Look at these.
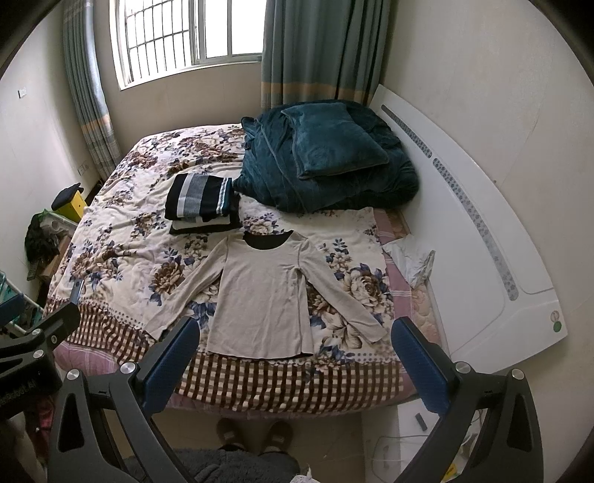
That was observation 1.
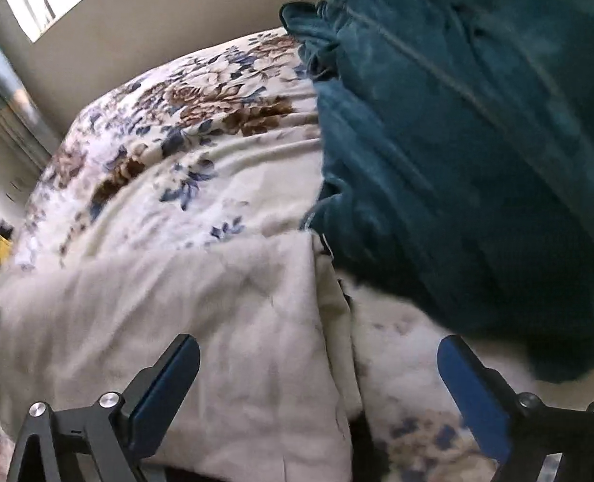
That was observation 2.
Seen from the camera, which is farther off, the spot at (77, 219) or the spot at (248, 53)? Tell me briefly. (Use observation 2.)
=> Looks like the spot at (248, 53).
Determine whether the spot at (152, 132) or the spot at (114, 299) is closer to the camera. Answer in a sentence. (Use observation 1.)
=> The spot at (114, 299) is nearer the lens.
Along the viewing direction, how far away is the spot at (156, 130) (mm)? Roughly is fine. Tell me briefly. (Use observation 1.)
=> Close to 1488 mm.
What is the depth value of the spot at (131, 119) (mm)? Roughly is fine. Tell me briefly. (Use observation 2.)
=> Looks like 678 mm.
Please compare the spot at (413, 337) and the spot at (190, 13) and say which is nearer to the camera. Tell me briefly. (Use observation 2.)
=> The spot at (413, 337), it seems.
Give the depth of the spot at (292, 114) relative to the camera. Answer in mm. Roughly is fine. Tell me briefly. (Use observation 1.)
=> Looks like 996 mm.
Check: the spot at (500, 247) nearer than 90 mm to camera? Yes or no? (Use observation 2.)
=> No
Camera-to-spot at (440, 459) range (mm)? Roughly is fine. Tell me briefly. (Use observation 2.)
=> Looks like 215 mm.
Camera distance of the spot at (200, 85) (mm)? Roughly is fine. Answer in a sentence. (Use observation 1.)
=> The camera is 1264 mm from the spot at (200, 85).
